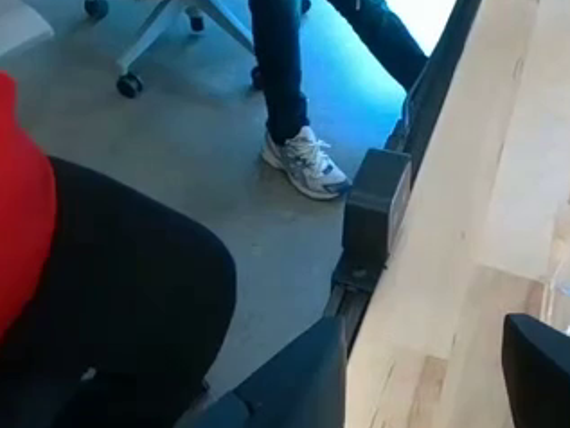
1. Which one is more in the foreground, the spot at (114,92) or the spot at (479,389)?
spot at (479,389)
2. Which one is more in the foreground, the spot at (139,283) or the spot at (173,186)?
spot at (139,283)
3. Which one is more in the foreground, the spot at (236,396) or the spot at (304,144)?
spot at (236,396)
4. I'm wondering how far the spot at (326,24) is from the spot at (139,283). Give it in feet. Number only.
4.6
5. What's the distance to the spot at (326,24) from the camera position? Give it in feet. Number only.
6.1
6. What's the spatial distance between the spot at (304,144) and the spot at (114,92)? Give it in feet. Number only.
1.9
7. Estimate the true distance between the spot at (173,186) and the spot at (236,396). Give it in feet. Number only.
4.6
